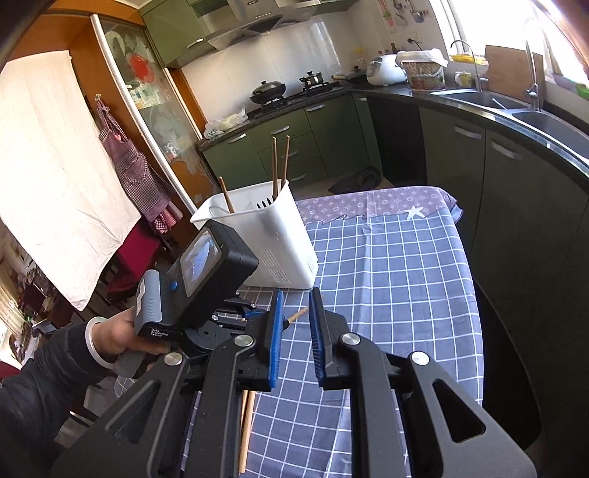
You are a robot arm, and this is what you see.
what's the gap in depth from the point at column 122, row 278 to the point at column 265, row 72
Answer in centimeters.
45.8 cm
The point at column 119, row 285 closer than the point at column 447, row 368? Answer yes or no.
no
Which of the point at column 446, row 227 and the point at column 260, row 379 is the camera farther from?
the point at column 446, row 227
